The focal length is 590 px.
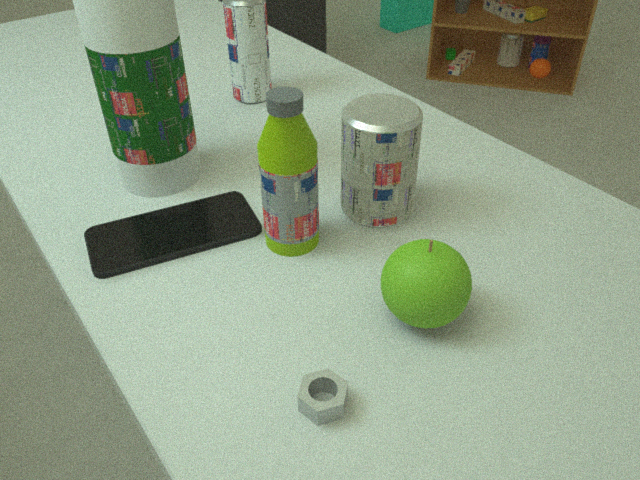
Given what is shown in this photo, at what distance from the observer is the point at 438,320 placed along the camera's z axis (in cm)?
44.1

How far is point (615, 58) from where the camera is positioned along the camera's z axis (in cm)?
247.4

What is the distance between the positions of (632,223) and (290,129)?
353mm

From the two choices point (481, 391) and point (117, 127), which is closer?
point (481, 391)

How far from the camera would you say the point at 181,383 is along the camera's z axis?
43.2 cm

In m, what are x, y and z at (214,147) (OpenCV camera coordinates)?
(-0.126, -0.111, 0.704)

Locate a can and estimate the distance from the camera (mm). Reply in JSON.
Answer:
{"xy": [379, 158], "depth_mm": 523}

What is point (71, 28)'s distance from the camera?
3.417 feet

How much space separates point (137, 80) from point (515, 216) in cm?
38.6

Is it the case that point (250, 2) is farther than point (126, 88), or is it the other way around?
point (250, 2)

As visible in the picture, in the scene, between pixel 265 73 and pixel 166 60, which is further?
pixel 265 73

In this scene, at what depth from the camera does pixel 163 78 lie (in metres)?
0.553

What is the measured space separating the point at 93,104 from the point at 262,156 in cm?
42.2

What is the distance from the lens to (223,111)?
2.553 feet

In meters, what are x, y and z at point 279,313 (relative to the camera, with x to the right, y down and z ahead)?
(-0.033, 0.061, 0.486)

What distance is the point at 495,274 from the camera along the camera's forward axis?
52.0 centimetres

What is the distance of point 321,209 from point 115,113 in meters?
0.221

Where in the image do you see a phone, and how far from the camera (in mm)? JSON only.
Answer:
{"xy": [169, 234], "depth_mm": 558}

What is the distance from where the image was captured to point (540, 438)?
393 mm
